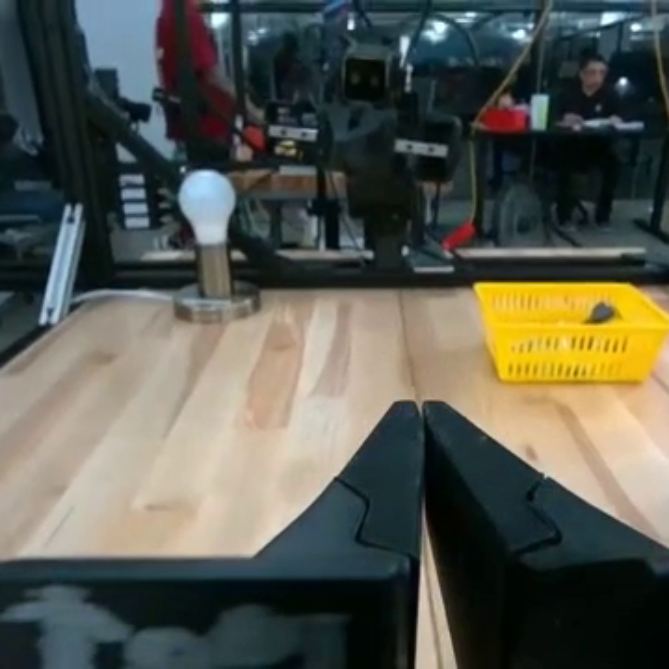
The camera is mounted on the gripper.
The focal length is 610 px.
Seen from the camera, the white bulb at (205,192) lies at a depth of 63 cm.
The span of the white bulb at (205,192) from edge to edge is 5 cm.
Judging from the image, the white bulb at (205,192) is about 8 cm long.
